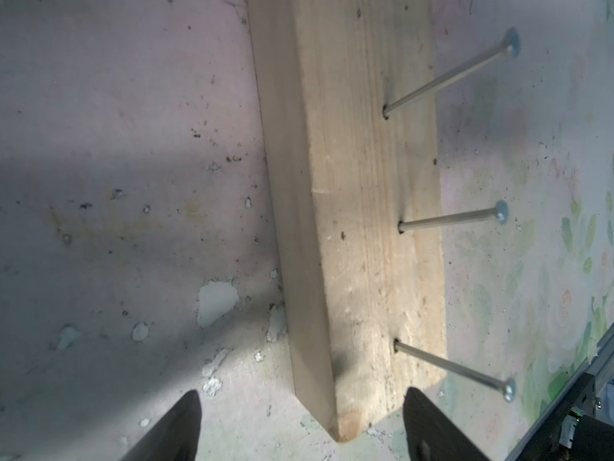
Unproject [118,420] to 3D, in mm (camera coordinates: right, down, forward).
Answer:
(-77, 72, 99)

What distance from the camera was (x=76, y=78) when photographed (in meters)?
0.095

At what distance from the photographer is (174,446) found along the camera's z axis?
2.67 inches

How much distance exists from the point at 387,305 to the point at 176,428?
9.2cm

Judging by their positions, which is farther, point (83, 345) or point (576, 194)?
point (576, 194)

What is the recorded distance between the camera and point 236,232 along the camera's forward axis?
0.405 feet

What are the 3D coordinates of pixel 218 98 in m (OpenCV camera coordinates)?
(-0.041, -0.055, 0.120)

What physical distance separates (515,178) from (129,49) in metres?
0.316

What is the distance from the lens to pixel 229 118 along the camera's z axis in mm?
122

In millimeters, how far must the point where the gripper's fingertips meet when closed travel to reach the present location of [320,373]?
23

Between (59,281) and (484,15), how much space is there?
1.072 ft

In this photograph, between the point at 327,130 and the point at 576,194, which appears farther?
the point at 576,194

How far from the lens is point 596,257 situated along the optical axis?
0.388 meters

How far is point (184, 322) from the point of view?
11.1cm

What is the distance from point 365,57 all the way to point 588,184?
1.422ft

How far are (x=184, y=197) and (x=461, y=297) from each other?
22.2cm

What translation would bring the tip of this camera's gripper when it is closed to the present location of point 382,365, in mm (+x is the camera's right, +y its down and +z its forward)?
(37, 3, 25)

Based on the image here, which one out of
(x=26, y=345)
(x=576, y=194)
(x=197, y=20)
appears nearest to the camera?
(x=26, y=345)

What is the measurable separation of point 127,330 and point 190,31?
0.395 feet

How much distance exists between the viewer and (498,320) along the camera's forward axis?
0.249 m

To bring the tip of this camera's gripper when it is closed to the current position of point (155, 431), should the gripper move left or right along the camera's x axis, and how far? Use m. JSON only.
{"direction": "left", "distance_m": 0.041}

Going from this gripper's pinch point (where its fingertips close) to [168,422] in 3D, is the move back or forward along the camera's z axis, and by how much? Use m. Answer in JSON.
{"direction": "back", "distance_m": 0.019}

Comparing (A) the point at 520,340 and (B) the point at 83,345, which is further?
(A) the point at 520,340

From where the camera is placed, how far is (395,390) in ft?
0.397

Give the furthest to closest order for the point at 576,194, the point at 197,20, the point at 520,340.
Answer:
the point at 576,194, the point at 520,340, the point at 197,20

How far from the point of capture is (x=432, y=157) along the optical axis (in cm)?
13.6

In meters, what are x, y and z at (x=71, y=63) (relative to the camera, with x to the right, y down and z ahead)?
(-0.085, -0.056, 0.095)
